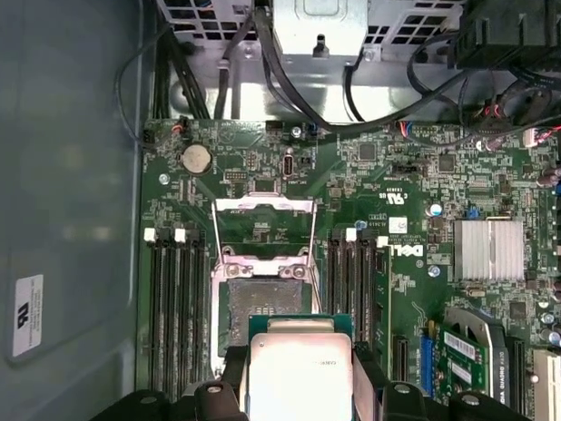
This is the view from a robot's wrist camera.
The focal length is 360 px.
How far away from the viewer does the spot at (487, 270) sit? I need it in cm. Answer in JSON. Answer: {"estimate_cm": 24.7}
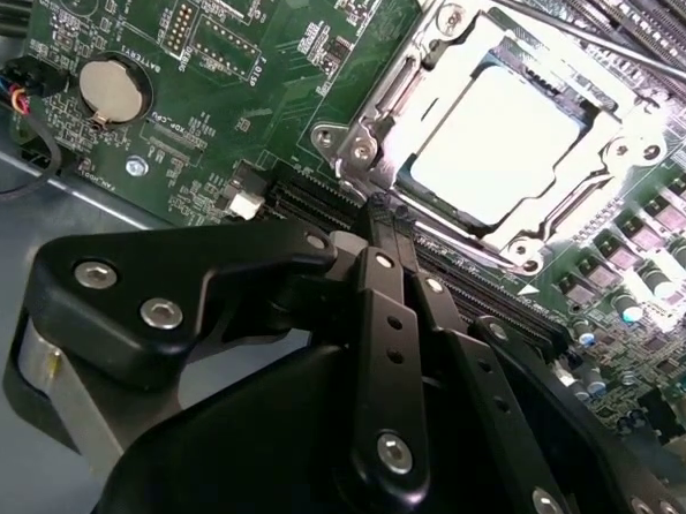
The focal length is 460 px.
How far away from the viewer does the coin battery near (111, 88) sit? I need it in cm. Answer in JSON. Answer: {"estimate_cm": 14.5}
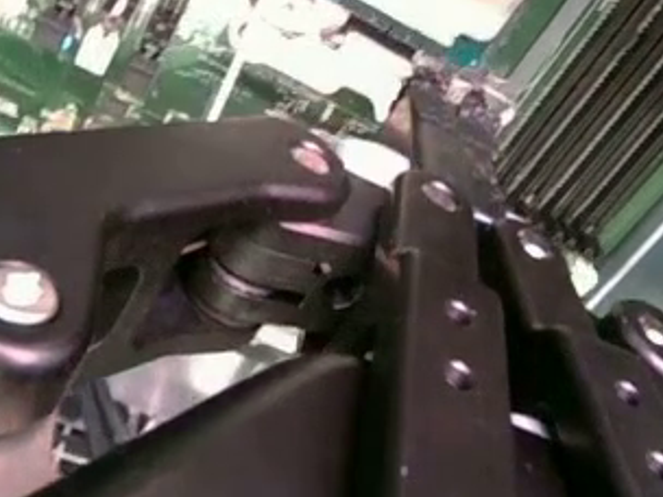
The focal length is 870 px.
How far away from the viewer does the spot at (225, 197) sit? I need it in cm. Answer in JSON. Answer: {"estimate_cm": 9.9}
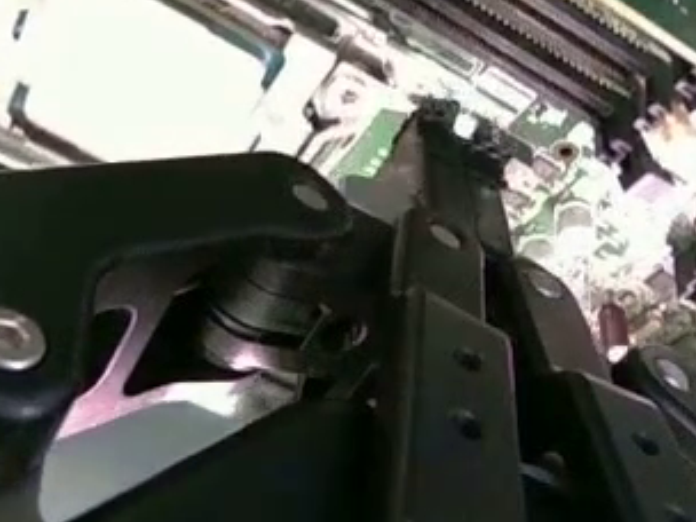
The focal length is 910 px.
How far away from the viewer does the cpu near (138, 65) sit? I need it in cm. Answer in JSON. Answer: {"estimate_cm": 17.2}
